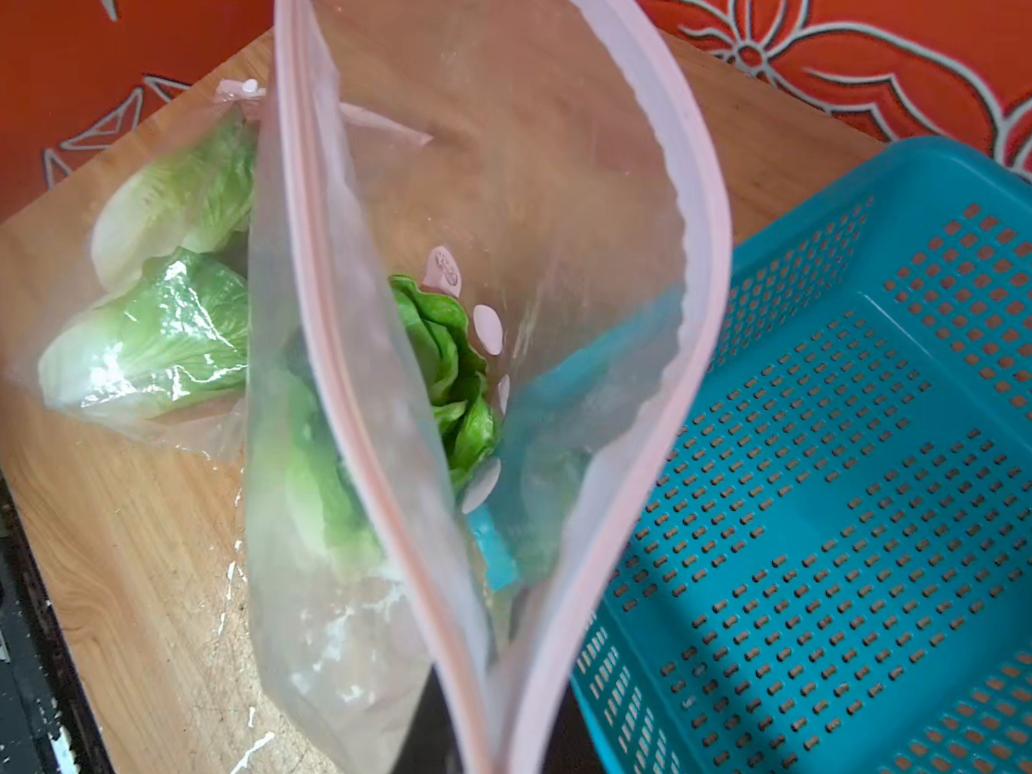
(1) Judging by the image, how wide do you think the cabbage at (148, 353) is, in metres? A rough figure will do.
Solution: 0.08
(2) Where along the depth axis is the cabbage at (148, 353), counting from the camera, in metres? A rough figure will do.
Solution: 0.34
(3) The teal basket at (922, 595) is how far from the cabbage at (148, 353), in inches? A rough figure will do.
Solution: 20
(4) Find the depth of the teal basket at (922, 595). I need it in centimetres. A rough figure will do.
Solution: 30
